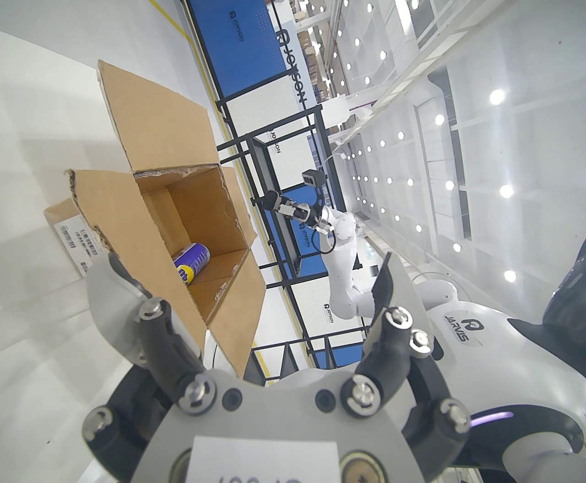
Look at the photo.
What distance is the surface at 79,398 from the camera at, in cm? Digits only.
26

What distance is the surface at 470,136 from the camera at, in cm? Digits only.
378

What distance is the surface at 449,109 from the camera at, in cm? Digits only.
397

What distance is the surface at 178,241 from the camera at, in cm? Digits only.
55

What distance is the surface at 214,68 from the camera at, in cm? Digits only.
279

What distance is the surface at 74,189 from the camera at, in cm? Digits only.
15

